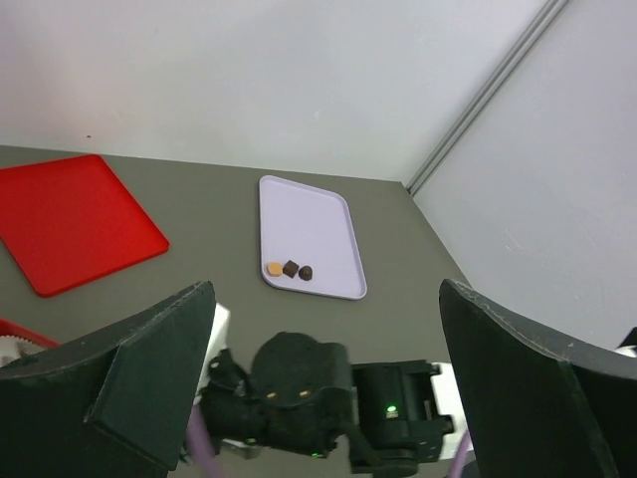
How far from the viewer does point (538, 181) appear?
2.899 feet

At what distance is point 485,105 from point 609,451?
1.069 metres

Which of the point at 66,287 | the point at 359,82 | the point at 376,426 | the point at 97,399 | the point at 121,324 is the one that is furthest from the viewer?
the point at 359,82

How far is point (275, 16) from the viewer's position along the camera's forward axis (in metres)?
0.659

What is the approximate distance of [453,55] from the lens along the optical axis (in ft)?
2.850

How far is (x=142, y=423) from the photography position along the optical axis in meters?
0.093

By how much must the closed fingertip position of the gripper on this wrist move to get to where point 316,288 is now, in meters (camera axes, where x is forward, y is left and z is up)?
(0.594, 0.015, -0.073)

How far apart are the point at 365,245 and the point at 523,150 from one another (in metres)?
0.436

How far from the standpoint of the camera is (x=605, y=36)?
769 millimetres

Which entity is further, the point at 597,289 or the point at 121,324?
the point at 597,289

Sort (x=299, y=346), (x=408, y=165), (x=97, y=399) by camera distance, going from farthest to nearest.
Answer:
(x=408, y=165) → (x=299, y=346) → (x=97, y=399)

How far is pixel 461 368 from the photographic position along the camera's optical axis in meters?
0.125

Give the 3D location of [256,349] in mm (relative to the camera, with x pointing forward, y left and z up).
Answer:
(609, 106, -171)

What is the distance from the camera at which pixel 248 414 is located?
320mm

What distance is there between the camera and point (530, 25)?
0.877 meters

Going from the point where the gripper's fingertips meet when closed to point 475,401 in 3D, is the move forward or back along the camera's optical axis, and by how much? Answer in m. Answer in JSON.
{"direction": "back", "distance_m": 0.036}

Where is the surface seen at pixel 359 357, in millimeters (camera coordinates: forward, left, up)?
(685, -64, -207)

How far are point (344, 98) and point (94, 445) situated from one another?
85.8cm

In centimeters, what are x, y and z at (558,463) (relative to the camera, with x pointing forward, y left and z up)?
(7.4, -4.5, -4.3)

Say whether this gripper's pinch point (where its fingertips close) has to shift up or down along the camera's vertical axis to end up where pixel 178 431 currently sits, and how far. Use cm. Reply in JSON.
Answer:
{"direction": "down", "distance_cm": 3.8}

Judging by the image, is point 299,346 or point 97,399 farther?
point 299,346

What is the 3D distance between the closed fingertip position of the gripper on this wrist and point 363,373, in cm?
21.3

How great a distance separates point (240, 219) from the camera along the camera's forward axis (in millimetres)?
779

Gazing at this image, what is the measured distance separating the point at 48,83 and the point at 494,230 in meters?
0.970

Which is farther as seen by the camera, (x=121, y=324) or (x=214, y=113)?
(x=214, y=113)

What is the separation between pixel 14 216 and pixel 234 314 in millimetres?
360

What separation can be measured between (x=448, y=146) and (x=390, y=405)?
2.989 ft
